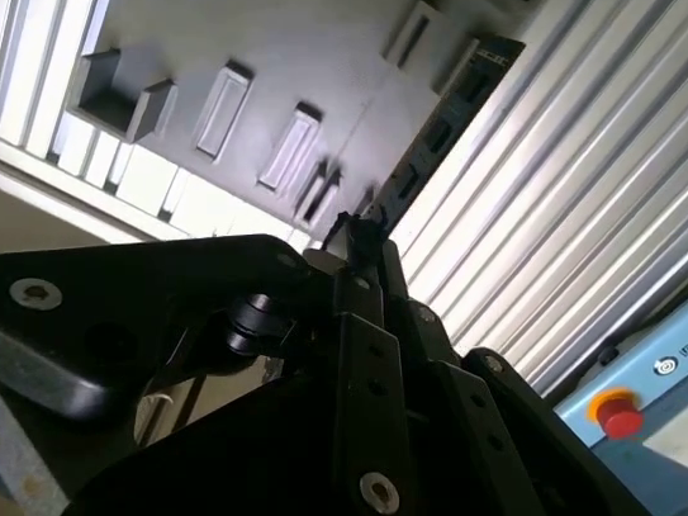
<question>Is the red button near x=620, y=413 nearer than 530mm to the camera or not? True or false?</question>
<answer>true</answer>
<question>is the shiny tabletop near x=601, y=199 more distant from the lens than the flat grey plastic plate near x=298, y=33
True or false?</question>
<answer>true</answer>
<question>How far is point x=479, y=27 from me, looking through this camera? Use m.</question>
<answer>0.288m</answer>
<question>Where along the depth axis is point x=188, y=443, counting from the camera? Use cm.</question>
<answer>6.7cm</answer>
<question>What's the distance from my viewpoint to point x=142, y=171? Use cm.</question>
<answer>33.7cm</answer>
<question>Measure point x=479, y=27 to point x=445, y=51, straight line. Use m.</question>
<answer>0.022m</answer>
